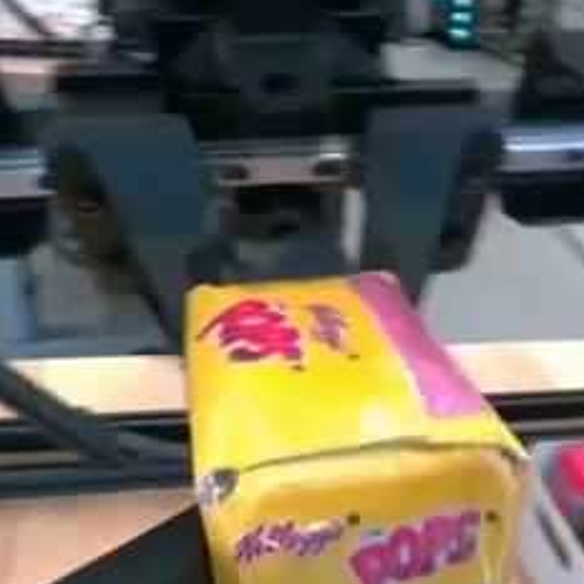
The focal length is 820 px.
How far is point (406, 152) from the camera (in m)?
0.166
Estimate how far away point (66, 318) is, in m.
1.986
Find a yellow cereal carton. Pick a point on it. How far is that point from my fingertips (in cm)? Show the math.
Where the fingertips would meet: pixel (475, 540), depth ~ 10.9 cm
Yellow cereal carton: pixel (358, 456), depth ~ 9.5 cm
Ahead = object depth - fingertip depth = 9.5 - 10.9 = -1.4 cm
Right of the fingertips ~ -1.5 cm
Down from the fingertips ~ -1.2 cm
Straight-line distance = sqrt(ahead**2 + right**2 + down**2) = sqrt((-1.4)**2 + (-1.5)**2 + (-1.2)**2) = 2.4 cm
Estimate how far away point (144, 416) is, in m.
0.656
